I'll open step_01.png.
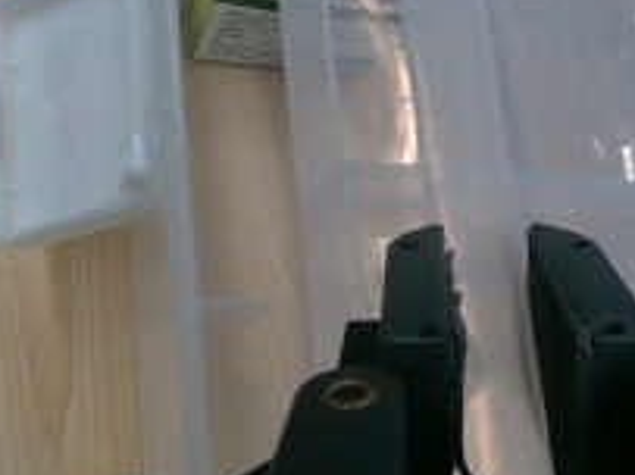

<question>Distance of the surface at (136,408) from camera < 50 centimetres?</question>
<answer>Yes.</answer>
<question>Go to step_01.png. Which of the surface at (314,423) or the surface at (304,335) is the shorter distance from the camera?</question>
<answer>The surface at (314,423), I think.</answer>
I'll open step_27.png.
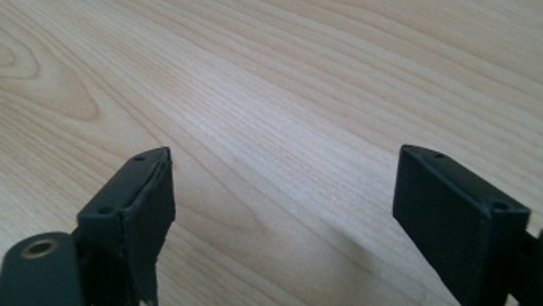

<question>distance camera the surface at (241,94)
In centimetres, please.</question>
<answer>I'd estimate 14.8 centimetres.</answer>
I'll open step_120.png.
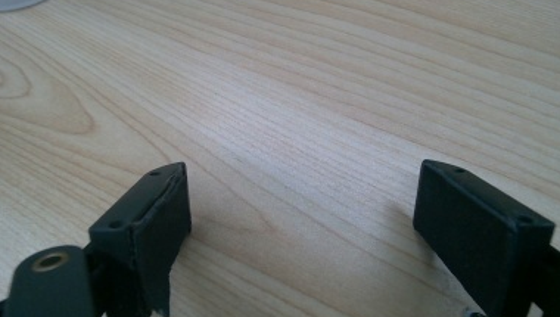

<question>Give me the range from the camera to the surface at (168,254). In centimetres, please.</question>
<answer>7.4 centimetres, roughly.</answer>
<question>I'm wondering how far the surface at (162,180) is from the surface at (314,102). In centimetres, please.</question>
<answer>That's roughly 7.3 centimetres.</answer>
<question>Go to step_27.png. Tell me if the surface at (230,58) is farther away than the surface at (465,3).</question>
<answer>No.</answer>
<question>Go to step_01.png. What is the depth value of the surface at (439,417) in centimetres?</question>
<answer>Roughly 7.8 centimetres from the viewpoint.</answer>
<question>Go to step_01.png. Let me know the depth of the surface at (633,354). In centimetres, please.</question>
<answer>About 7.2 centimetres from the camera.</answer>
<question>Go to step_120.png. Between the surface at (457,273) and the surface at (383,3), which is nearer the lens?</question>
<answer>The surface at (457,273) is nearer.</answer>
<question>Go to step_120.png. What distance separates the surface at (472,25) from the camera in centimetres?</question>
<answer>I'd say 15.5 centimetres.</answer>
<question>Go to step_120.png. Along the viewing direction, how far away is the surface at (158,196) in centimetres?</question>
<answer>It's about 7.2 centimetres away.</answer>
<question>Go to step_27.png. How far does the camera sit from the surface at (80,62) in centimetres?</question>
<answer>Its depth is about 15.0 centimetres.</answer>
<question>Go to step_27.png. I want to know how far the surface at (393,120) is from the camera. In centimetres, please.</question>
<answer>Roughly 14.8 centimetres.</answer>
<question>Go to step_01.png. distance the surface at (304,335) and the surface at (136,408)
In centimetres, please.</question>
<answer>Best guess: 6.2 centimetres.</answer>
